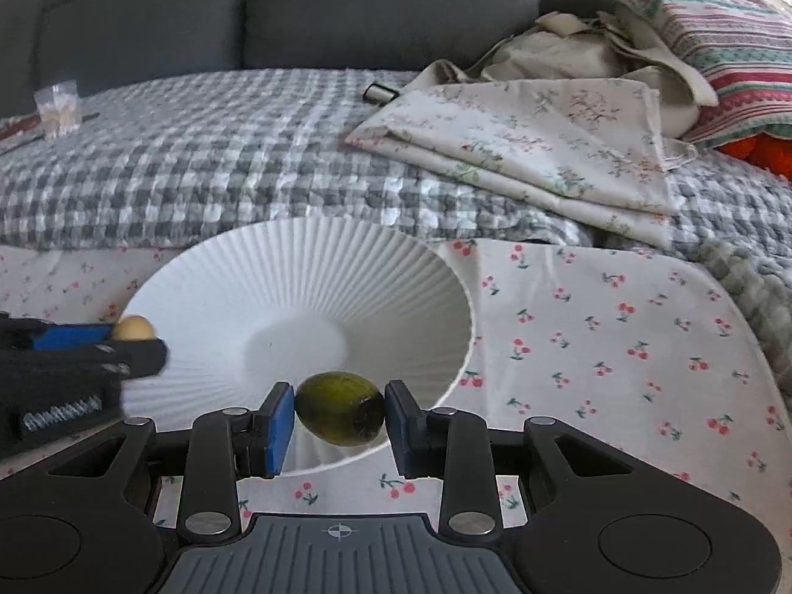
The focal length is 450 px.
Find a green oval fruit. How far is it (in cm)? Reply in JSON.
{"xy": [341, 408], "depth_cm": 13.2}
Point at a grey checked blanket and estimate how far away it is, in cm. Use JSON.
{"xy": [196, 174], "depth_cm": 40.2}
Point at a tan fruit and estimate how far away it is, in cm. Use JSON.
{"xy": [134, 328], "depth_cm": 20.4}
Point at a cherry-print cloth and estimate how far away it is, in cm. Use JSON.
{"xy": [612, 337], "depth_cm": 26.3}
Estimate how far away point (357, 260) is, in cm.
32.2
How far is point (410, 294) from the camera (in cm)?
28.8
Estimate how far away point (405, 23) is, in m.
0.694
